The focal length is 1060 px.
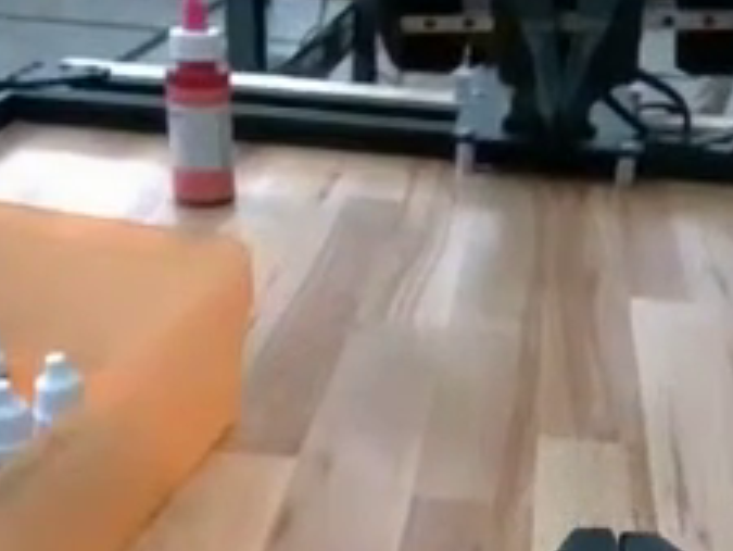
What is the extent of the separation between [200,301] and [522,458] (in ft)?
0.425

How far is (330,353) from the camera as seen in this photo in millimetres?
474

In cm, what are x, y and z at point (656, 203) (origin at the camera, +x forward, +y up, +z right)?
(66.6, 4.6, 18.6)

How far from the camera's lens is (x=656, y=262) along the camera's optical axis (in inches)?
22.77

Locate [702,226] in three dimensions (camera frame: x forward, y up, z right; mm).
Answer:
(630, 31, 205)

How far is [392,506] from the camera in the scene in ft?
1.189

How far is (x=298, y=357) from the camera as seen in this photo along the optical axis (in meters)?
0.471

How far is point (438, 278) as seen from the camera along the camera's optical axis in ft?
1.818

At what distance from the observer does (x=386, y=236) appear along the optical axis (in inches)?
23.91

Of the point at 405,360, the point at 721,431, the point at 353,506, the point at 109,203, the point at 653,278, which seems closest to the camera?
the point at 353,506

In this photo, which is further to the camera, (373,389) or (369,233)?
(369,233)

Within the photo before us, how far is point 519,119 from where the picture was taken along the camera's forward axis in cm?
72.1

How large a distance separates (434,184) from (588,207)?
0.327ft

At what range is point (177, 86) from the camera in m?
0.618

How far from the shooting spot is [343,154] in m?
0.740

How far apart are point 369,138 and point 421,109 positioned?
4.8cm

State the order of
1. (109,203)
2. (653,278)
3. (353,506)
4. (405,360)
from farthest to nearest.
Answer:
(109,203) → (653,278) → (405,360) → (353,506)

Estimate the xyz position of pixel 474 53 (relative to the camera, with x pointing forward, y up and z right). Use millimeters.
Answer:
(569, 115, 58)

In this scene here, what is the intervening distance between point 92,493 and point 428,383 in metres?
0.168

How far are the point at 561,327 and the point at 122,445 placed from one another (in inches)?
9.42

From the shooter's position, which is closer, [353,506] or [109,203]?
[353,506]

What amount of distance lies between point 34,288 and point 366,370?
13.4 cm
